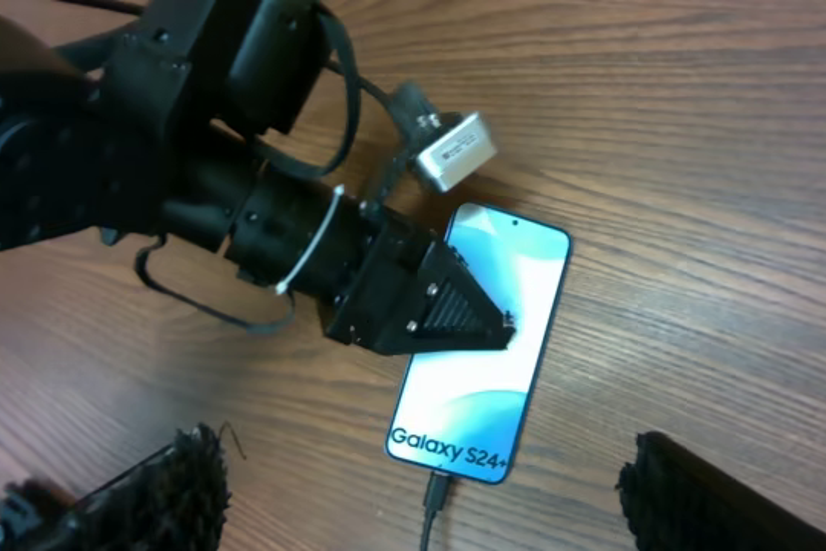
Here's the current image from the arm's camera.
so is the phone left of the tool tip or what no
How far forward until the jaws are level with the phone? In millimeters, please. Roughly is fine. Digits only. 169
